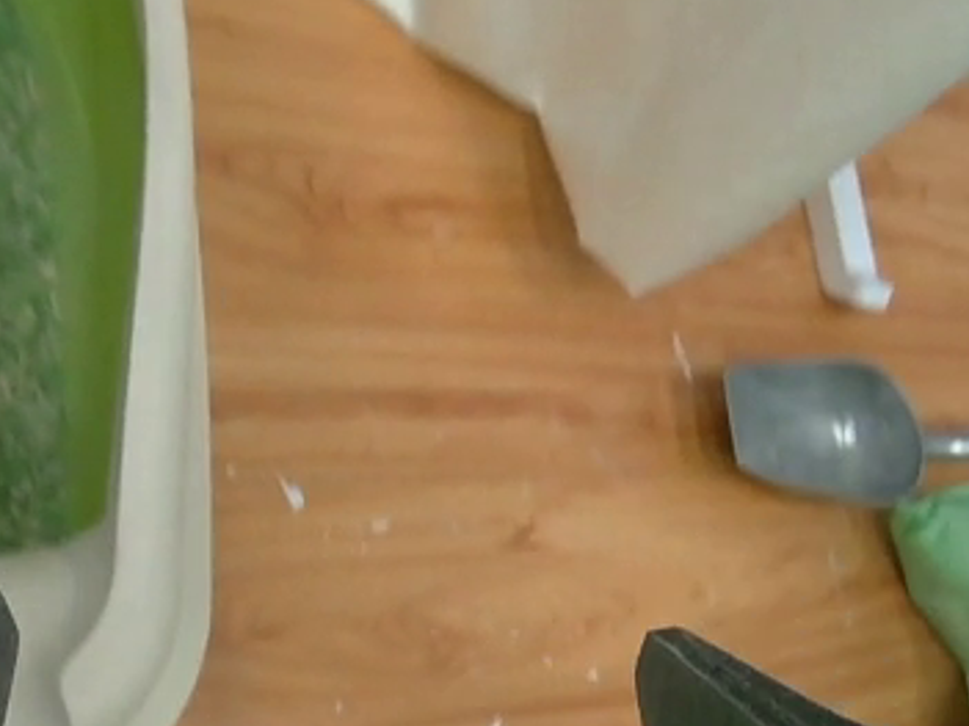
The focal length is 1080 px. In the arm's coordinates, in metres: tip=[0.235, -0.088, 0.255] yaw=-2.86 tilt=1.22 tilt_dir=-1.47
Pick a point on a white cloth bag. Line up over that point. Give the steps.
White cloth bag: at (716, 4)
Going straight down, the gripper lands at: (47, 719)
Offset right in the picture: about 0.221 m
Offset up in the picture: about 0.289 m
Picture right, in the arm's axes = (cos(yaw), sin(yaw)) = (cos(-2.86), sin(-2.86)) = (-0.961, -0.278)
Picture up, in the arm's axes = (-sin(yaw), cos(yaw)) = (0.278, -0.961)
Move = offset right * picture right + offset up * picture up = 0.221 * (-0.961, -0.278) + 0.289 * (0.278, -0.961) = (-0.132, -0.339) m
Goal = tip + move = (0.235, -0.088) + (-0.132, -0.339) = (0.103, -0.427) m
Distance to move = sqrt((-0.132)^2 + (-0.339)^2) = 0.364 m
Lined up before moving (within 0.02 m)? 0.364 >= 0.02, so no
